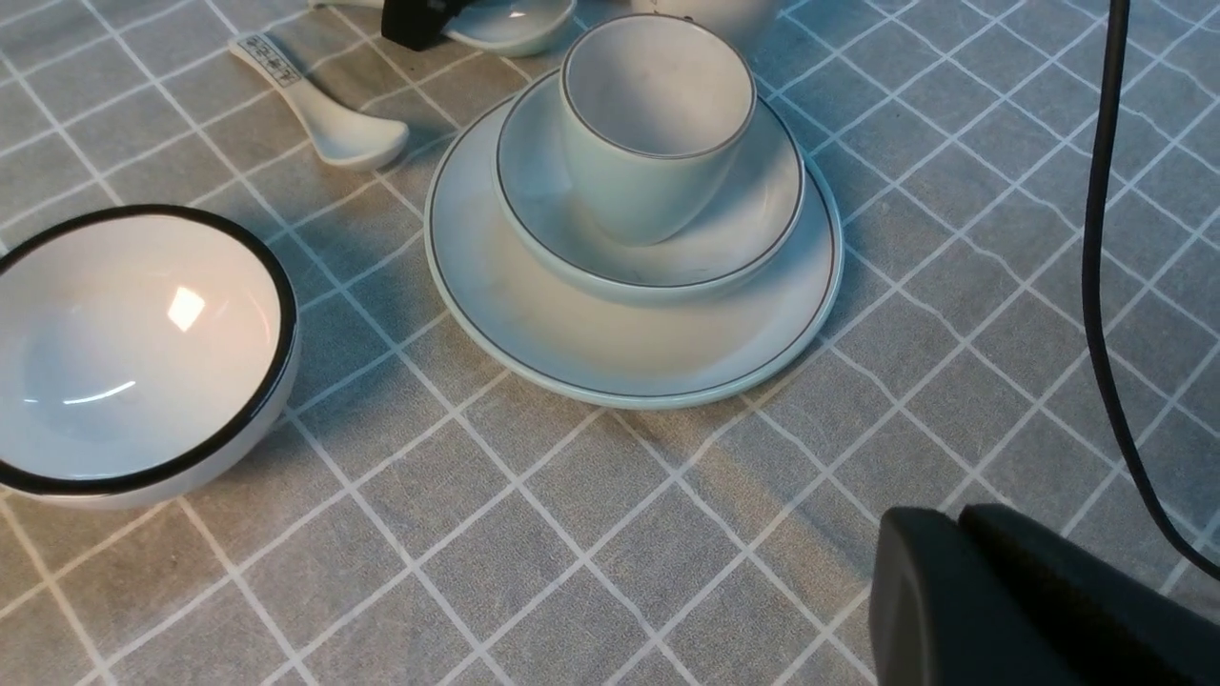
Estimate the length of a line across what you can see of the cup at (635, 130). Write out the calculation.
Physical size ≈ 6.7 cm
Edges: (561, 130), (745, 130)
Size in pixels = 745 - 561 = 184 px
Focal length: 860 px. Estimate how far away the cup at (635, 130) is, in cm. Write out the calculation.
Distance from the camera = focal length × physical size / size in pixels = 860 × 6.7 / 184 = 31.3 cm
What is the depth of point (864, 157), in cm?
43.2
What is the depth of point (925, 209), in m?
0.418
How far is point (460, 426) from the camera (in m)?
0.339
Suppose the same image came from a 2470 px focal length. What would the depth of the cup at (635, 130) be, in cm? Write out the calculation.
Distance from the camera = focal length × physical size / size in pixels = 2470 × 6.7 / 184 = 89.9 cm
